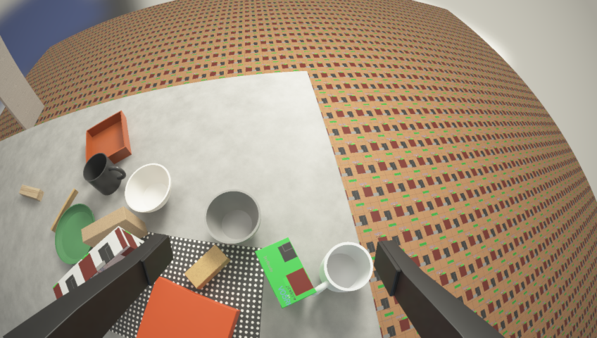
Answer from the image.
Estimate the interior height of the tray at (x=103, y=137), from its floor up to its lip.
30 mm
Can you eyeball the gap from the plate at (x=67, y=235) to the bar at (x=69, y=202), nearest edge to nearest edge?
11 mm
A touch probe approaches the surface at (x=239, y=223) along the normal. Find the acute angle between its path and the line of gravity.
0°
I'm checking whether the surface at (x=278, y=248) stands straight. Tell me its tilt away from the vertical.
90°
